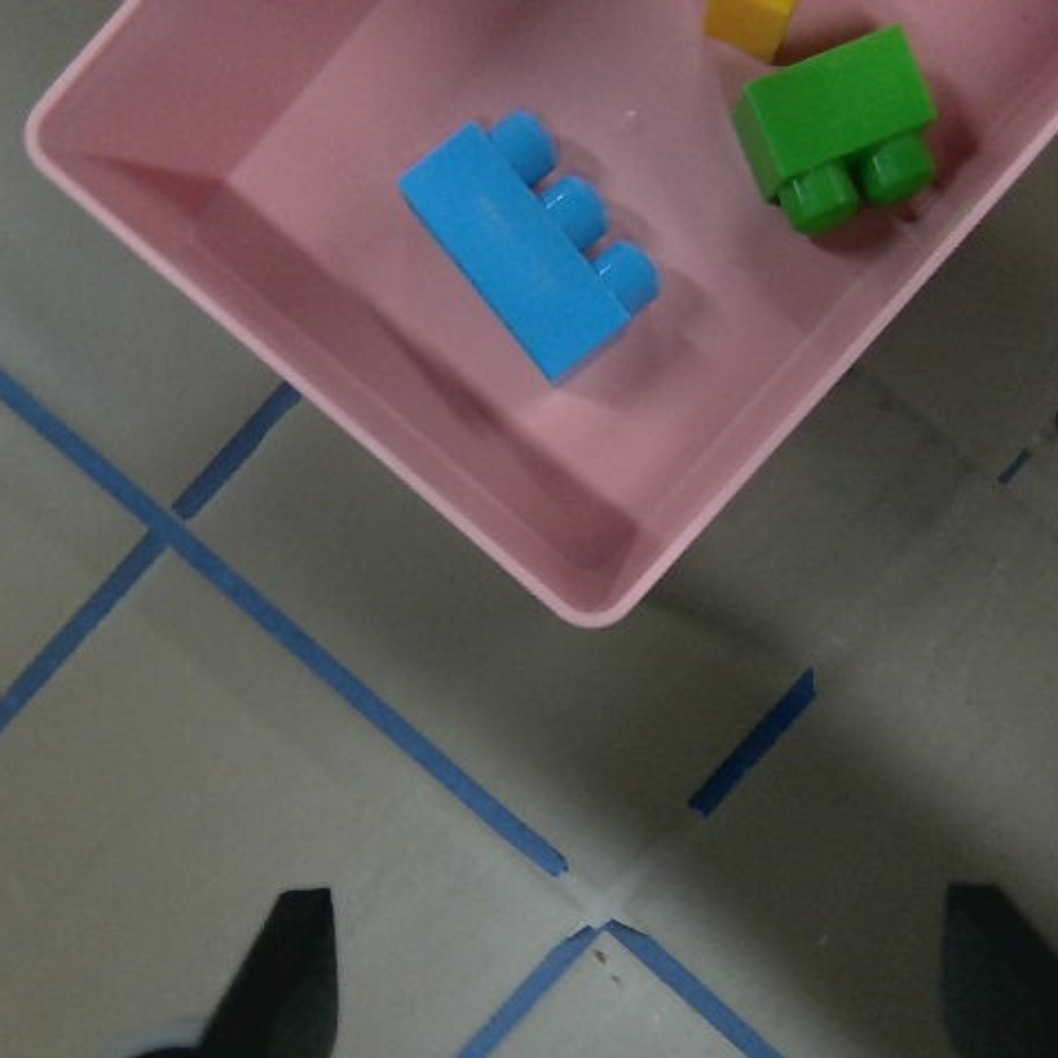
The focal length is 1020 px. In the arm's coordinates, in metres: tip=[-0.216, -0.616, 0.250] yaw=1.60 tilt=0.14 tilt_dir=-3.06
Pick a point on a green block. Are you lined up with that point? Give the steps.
Green block: at (832, 126)
Going straight down, the gripper lands at: (607, 692)
Offset right in the picture ~ 0.086 m
Offset up in the picture ~ 0.211 m
Picture right, in the arm's axes = (cos(yaw), sin(yaw)) = (cos(1.60), sin(1.60)) = (-0.029, 1.000)
Picture up, in the arm's axes = (-sin(yaw), cos(yaw)) = (-1.000, -0.029)
Move = offset right * picture right + offset up * picture up = 0.086 * (-0.029, 1.000) + 0.211 * (-1.000, -0.029) = (-0.213, 0.080) m
Target = tip + move = (-0.216, -0.616) + (-0.213, 0.080) = (-0.429, -0.536) m
Distance to move = sqrt((-0.213)**2 + 0.080**2) = 0.228 m
Lined up (within 0.02 m)? 0.228 >= 0.02, so no
